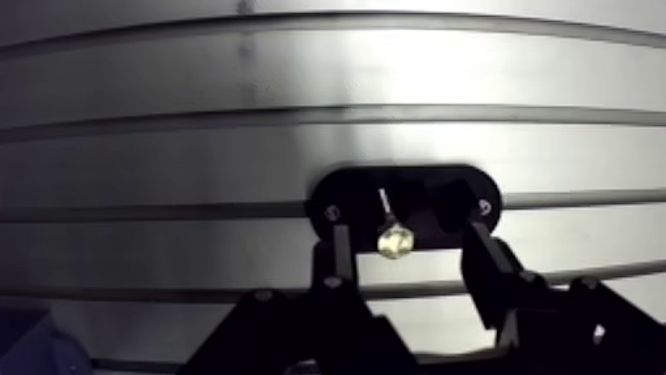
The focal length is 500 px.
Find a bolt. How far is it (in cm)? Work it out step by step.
Position in the image: (392, 235)
Edges: (377, 240), (414, 240)
Span in pixels = 414 - 377 = 37 px
Physical span: about 1.7 cm
Distance = focal length * physical span / span in pixels = 500 * 1.7 / 37 = 23.0 cm
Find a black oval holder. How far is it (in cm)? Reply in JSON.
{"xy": [437, 193], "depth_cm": 24.7}
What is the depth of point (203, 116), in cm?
26.2
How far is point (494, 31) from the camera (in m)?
0.251
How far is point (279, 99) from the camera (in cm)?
25.5
